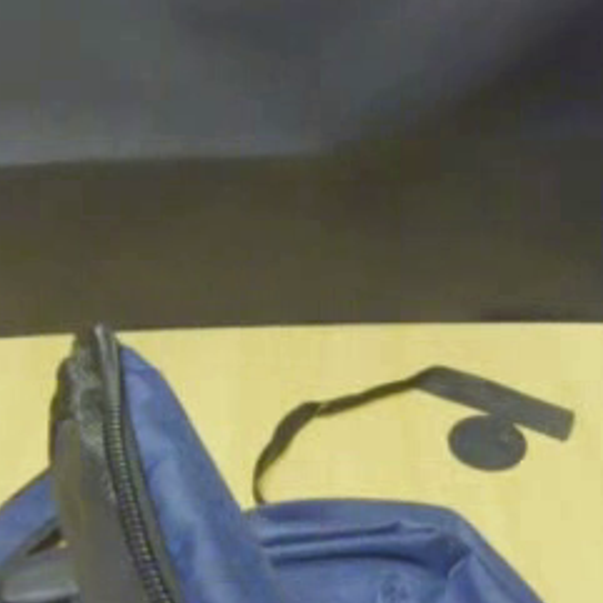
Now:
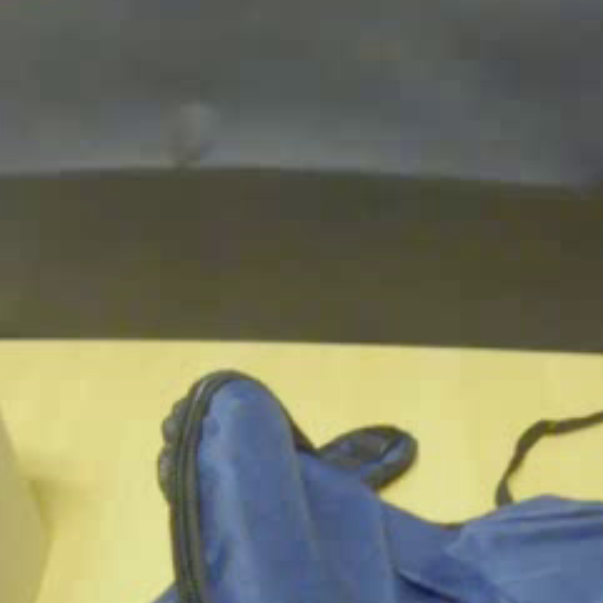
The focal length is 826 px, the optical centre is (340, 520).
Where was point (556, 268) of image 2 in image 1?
[317, 240]
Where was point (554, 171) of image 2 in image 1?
[295, 140]
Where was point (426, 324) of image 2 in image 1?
[196, 305]
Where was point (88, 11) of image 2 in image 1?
out of view
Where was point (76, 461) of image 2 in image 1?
out of view
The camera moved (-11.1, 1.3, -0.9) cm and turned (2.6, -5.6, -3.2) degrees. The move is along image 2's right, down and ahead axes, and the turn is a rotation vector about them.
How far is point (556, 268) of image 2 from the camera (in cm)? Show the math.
In image 1: (317, 240)
Lens distortion: too large to triangulate
Estimated depth: about 58.1 cm
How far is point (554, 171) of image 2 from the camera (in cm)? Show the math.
In image 1: (295, 140)
Lens distortion: too large to triangulate
Estimated depth: about 50.5 cm
